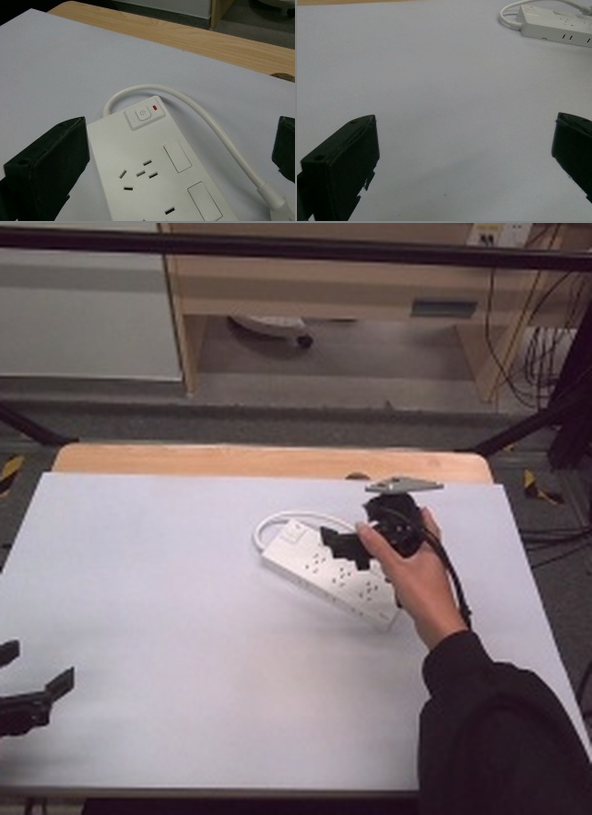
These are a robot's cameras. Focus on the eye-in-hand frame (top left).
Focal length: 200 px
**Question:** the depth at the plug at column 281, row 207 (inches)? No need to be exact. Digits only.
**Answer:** 5

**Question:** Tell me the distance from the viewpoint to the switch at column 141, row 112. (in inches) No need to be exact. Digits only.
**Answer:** 8

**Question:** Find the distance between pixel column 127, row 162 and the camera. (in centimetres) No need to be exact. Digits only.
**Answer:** 18

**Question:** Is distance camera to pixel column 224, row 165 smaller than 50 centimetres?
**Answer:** yes

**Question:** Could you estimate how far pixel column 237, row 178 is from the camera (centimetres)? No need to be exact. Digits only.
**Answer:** 18

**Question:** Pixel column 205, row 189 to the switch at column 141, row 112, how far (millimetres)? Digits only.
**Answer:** 97

